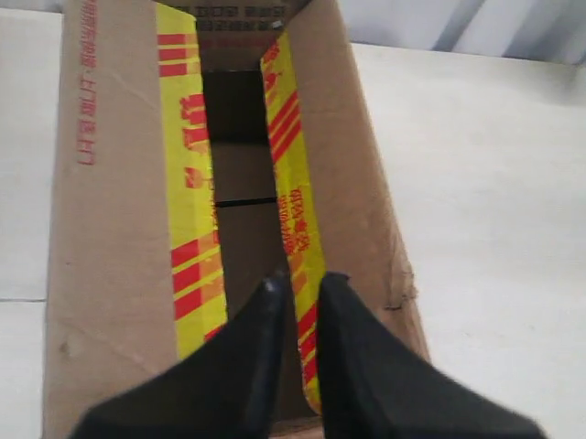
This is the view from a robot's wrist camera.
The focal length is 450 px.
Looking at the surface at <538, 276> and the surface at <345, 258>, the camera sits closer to the surface at <345, 258>.
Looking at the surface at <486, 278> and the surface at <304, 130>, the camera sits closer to the surface at <304, 130>.
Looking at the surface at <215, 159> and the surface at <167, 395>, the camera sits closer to the surface at <167, 395>.
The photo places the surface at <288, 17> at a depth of 14.8 inches.
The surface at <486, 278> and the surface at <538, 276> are 2.5 inches apart.
